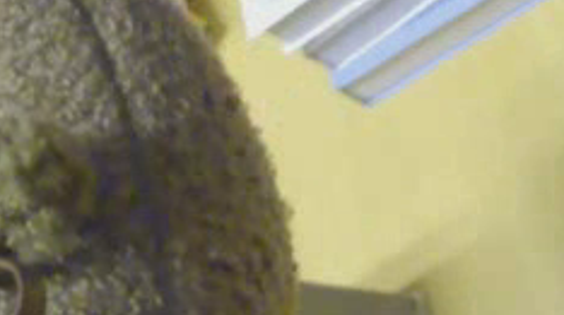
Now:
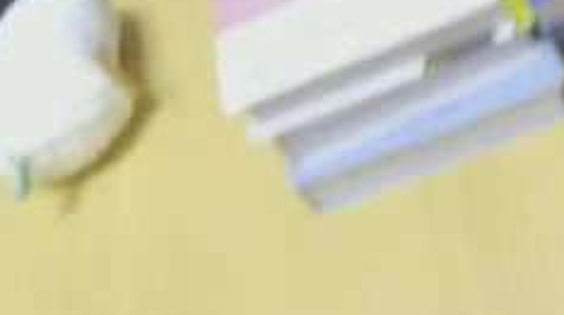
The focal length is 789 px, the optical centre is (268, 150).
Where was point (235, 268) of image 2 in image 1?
[313, 172]
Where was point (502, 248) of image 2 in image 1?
[533, 122]
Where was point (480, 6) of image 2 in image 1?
out of view
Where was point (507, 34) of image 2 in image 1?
out of view
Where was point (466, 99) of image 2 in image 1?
out of view
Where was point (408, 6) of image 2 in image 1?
out of view
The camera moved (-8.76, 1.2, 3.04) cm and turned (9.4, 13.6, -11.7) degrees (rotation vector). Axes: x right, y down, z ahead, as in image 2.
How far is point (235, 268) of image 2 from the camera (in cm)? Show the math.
Match in image 1: (313, 172)
Lens distortion: too large to triangulate
Estimated depth: about 49.2 cm
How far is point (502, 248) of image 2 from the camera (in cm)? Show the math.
Match in image 1: (533, 122)
Lens distortion: too large to triangulate
Estimated depth: about 40.9 cm
